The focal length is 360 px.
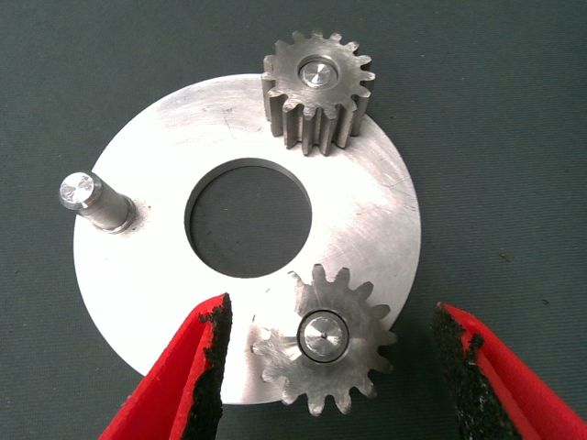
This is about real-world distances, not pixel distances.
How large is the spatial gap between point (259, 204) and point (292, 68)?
5.4cm

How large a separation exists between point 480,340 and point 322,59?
0.340 feet

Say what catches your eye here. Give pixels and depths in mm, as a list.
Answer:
- shiny disc (138, 266): 131 mm

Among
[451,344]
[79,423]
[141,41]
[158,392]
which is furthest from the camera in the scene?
[141,41]

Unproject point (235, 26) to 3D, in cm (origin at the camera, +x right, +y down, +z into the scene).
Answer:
(-3.2, -9.7, 17.4)

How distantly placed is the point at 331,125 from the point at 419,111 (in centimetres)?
6.0

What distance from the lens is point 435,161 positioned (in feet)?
0.506

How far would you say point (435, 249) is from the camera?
0.468ft

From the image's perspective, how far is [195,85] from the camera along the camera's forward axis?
154mm

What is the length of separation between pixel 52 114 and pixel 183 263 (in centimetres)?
9.6

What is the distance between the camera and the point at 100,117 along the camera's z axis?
0.157 metres

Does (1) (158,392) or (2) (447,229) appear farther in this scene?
(2) (447,229)

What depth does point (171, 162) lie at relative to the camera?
0.143 m

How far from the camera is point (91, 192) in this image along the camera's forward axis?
0.113 m

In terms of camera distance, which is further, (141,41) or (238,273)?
(141,41)

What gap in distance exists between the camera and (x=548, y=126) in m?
0.161

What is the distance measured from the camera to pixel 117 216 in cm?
12.9

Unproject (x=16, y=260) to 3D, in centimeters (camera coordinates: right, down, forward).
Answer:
(-11.0, 1.4, 13.8)
